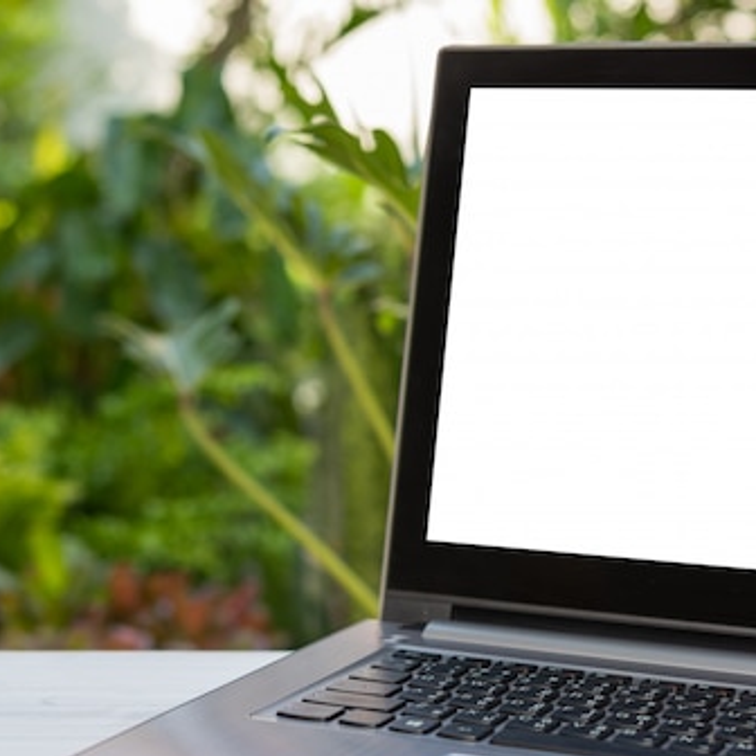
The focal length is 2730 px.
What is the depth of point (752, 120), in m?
0.965
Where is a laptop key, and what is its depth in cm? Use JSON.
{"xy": [354, 700], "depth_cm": 91.0}
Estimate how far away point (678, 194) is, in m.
0.971
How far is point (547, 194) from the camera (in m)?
0.986
